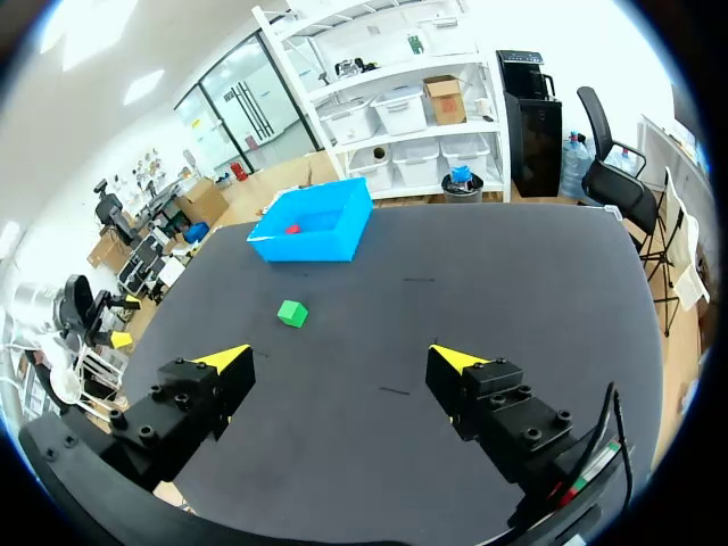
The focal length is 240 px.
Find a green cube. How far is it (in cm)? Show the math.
Location: (291, 312)
Endpoints: (280, 307), (305, 320)
Span in pixels = √((305 − 280)² + (320 − 307)²) = 28 px
Real span ≈ 4.4 cm
Depth = focal length × real span / span in pixels = 240 × 4.4 / 28 = 37.7 cm
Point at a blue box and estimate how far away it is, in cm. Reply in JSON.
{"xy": [332, 211], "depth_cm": 54.4}
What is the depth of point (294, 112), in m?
3.031
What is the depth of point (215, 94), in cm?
290.9
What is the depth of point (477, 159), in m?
1.195
